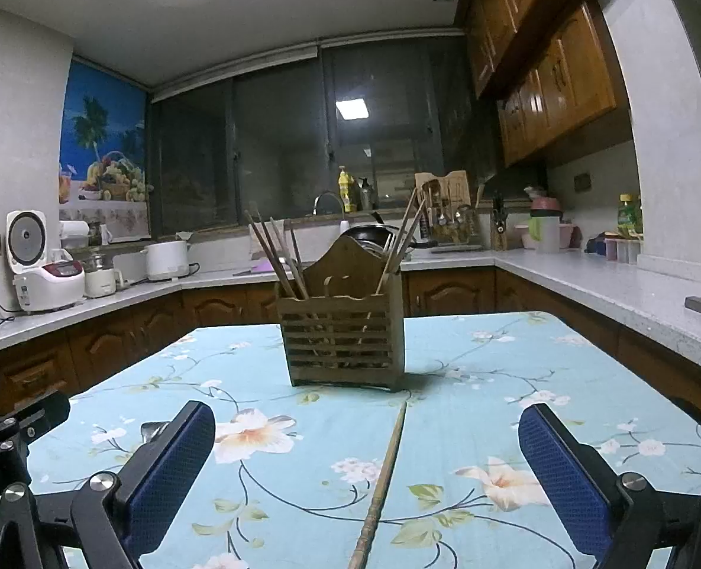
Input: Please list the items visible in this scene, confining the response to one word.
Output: Chopsticks
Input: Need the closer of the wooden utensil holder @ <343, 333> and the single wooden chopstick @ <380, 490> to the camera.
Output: The single wooden chopstick
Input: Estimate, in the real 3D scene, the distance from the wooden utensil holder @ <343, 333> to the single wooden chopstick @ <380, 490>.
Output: 20 centimetres
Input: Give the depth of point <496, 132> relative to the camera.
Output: 187 centimetres
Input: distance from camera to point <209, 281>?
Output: 151 centimetres
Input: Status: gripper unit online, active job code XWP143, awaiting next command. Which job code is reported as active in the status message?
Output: Job code XWP143
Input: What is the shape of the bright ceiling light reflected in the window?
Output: The reflected light appears as a bright four-sided shape, roughly rectangular.
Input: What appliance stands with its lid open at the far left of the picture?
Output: A white rice cooker
